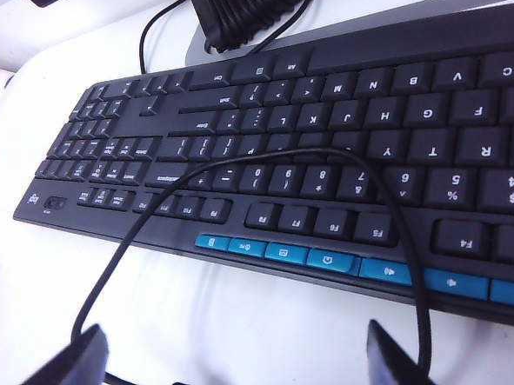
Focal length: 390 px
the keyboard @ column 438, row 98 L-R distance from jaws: right by 8 cm
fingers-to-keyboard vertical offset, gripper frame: up by 2 cm
